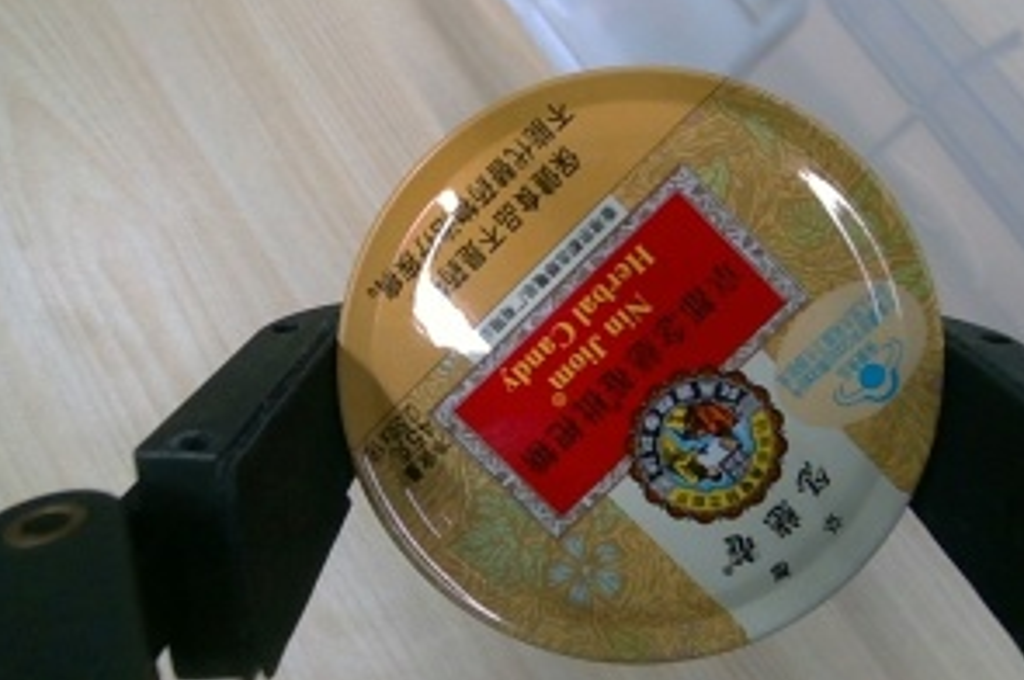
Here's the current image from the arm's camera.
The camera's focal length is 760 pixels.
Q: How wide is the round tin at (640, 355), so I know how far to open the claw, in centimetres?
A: 6.6
